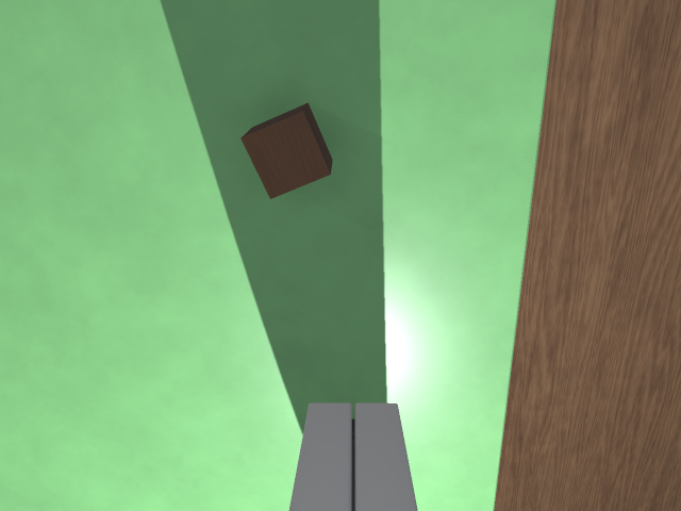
Question: How far are the cube at (288, 151) and pixel (84, 152) from each other? (in centimeters) Roughly is fine.
Answer: Approx. 17 centimetres

Question: Quick one: the cube at (288, 151) nearer the lens than pixel (165, 429)?
Answer: Yes

Question: I need the actual distance from pixel (552, 68) to pixel (301, 141), not the on-screen one. (in centimeters) Roughly is fine.
Answer: Approx. 89 centimetres

Question: Looking at this photo, what's the depth of pixel (301, 141)? (in centimeters) Roughly is fine.
Answer: Approx. 36 centimetres

